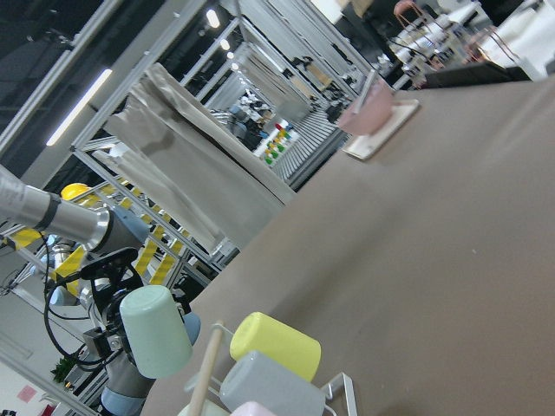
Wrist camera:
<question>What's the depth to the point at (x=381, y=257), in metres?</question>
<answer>0.670 m</answer>
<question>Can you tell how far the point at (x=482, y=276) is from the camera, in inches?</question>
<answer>17.9 in</answer>
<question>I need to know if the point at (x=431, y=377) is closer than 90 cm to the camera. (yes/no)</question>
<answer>yes</answer>
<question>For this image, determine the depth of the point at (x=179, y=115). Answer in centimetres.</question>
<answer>199.5 cm</answer>
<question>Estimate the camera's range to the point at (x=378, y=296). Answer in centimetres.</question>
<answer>59.3 cm</answer>
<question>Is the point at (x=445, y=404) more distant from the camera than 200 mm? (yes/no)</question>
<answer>yes</answer>
